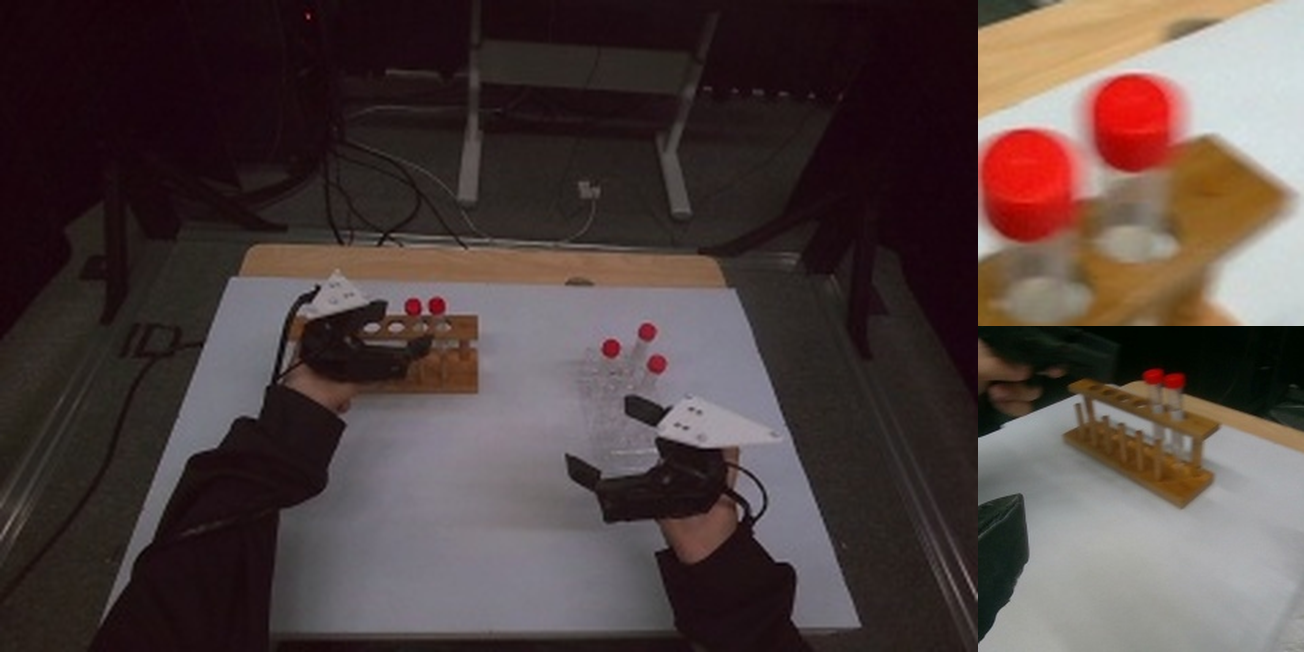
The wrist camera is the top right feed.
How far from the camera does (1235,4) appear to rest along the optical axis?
49.7cm

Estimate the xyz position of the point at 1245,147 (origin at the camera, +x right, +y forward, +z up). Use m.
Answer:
(0.052, 0.354, 0.007)

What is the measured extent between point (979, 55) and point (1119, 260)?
10.93 inches

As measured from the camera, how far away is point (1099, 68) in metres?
0.43

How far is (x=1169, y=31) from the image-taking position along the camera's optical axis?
0.47 m

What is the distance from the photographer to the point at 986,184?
0.14 m

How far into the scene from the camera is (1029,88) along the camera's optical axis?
1.336ft

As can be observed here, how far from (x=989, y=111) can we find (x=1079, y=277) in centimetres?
22.9

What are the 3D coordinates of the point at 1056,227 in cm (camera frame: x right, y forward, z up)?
(-1.6, 14.0, -1.3)

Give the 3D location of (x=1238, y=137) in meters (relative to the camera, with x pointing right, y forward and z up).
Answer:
(0.049, 0.359, 0.012)

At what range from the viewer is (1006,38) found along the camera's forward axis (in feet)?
1.46

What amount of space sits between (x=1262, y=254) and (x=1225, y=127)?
3.32 inches

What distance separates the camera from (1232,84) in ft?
1.29

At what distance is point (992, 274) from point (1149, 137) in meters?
0.06

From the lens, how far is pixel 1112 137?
150mm

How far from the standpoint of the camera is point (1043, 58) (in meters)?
0.43
